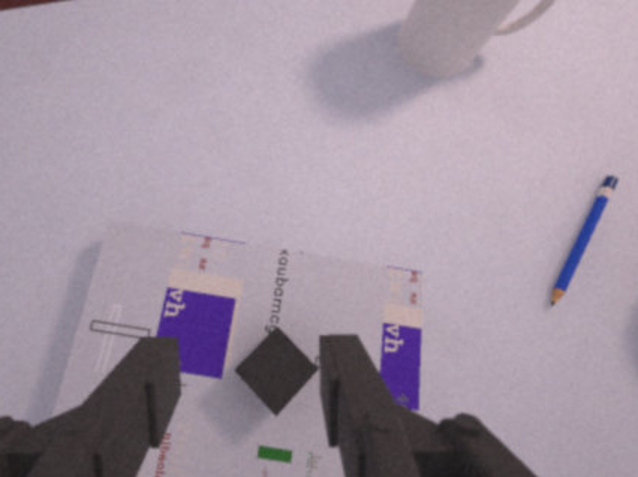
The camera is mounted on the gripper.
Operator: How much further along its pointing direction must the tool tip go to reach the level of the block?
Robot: 4.9 inches.
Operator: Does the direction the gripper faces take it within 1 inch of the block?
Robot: no
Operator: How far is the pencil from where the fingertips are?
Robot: About 13.8 inches straight-line.
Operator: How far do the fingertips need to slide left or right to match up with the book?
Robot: Roughly 1.3 inches to the left for the book.
